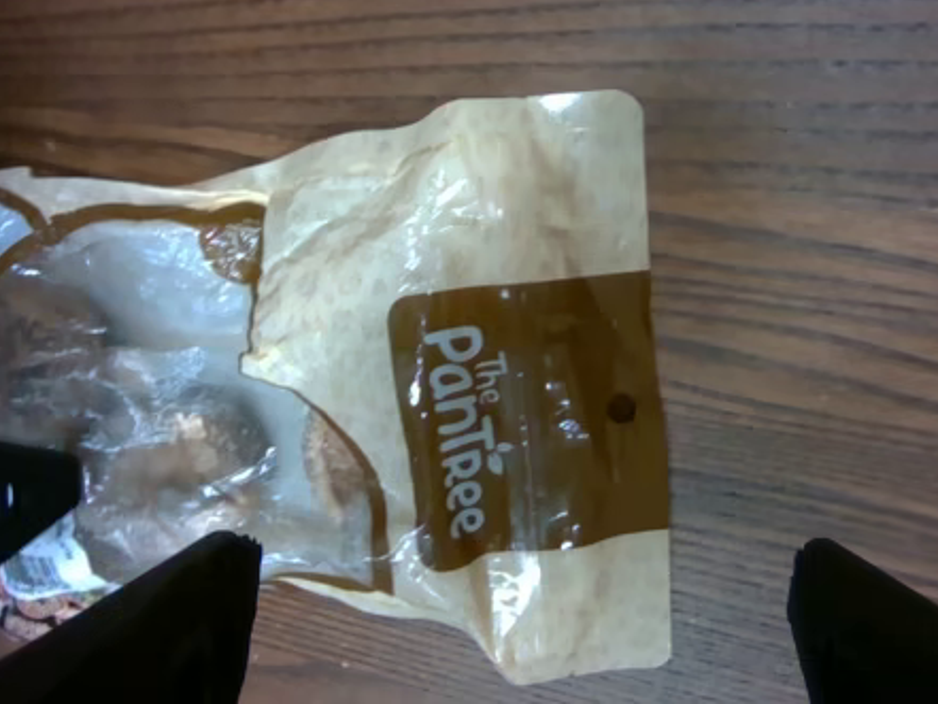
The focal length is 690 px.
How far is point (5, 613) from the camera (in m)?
0.21
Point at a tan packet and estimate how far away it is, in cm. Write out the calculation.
Position in the image: (454, 307)
Edge pixels: (420, 123), (457, 625)
Apparent size = sqrt((457 - 420)^2 + (625 - 123)^2) = 503 px
Real size: about 12.7 cm
Distance from the camera = focal length * real size / apparent size = 690 * 12.7 / 503 = 17.4 cm
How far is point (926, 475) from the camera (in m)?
0.17
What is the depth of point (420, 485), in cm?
16.1
